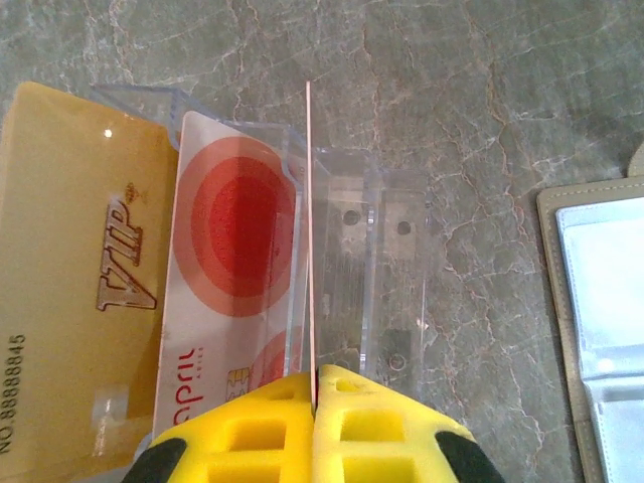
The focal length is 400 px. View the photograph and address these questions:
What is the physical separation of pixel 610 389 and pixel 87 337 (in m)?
0.196

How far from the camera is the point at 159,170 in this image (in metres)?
0.108

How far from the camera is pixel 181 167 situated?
0.101 meters

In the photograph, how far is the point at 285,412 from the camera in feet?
0.234

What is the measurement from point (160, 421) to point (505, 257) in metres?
0.154

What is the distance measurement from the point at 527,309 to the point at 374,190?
0.087m

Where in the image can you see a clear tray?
(372,253)

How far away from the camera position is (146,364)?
10.5 centimetres

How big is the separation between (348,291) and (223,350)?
8.3 centimetres

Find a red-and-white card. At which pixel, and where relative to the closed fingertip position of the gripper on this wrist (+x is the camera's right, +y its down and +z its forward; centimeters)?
(236,262), offset (-2.4, -2.9, 2.2)

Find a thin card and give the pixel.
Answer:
(310,231)

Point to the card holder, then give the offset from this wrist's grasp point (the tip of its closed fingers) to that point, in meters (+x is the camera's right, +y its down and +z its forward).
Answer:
[604, 303], offset (0.121, -0.009, 0.074)

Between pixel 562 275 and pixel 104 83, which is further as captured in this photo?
pixel 104 83

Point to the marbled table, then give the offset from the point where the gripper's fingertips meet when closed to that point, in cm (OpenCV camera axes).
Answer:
(483, 112), offset (7.8, -9.7, 9.3)

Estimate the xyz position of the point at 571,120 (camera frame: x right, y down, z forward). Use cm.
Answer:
(11.8, -5.7, 18.2)

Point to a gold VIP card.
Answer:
[82, 262]

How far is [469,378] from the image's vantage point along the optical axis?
0.176 metres

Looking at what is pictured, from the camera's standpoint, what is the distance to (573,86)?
18.4cm

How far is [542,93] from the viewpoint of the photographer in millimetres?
185

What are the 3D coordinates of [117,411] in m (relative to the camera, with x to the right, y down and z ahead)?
(-0.051, 0.043, 0.099)

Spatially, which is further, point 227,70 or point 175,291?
point 227,70

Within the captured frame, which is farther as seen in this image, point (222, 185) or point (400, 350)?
point (400, 350)

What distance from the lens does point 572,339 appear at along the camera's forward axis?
17.2 cm
